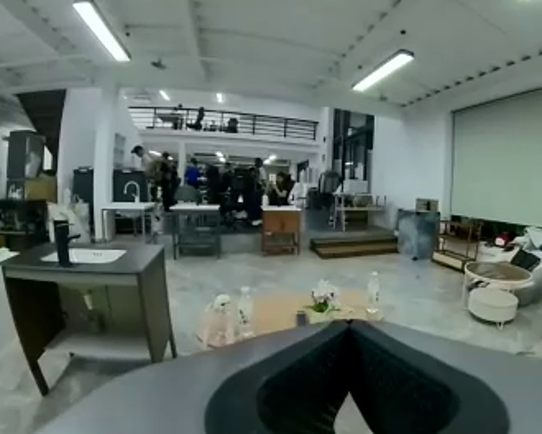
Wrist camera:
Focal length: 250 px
### Camera distance of the table at <289, 316> (metres)? Round it. Use a full sentence.
Seen from the camera, the table at <289, 316> lies at a depth of 1.3 meters.

### What's the distance from my viewpoint to pixel <391, 148> (metres)? Round it. Tell me briefly.
The photo places pixel <391, 148> at a depth of 4.8 meters.

### Tell me how far into the scene pixel <380, 242> sits, measured from the camera. (Unit: metres) Round it. Use a full sentence.
Relative to the camera, pixel <380, 242> sits at a depth of 4.2 meters.

